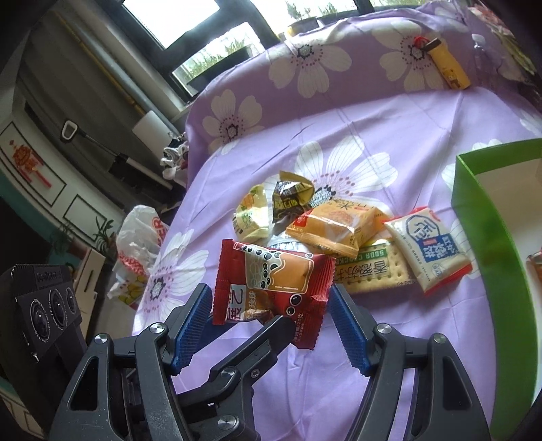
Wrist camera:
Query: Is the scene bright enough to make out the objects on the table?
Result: Yes, it's well lit
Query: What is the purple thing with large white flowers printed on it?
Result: A tablecloth
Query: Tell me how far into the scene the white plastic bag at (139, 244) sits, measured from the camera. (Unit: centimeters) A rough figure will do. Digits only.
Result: 65
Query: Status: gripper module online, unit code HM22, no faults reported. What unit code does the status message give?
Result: The unit code is HM22.
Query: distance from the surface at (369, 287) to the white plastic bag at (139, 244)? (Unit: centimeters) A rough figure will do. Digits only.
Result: 73
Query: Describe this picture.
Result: A black robot gripper with blue-grey fingertips is at a red and brown packet, with more packets lying behind it on a purple flowered cloth and part of a green box at the right.
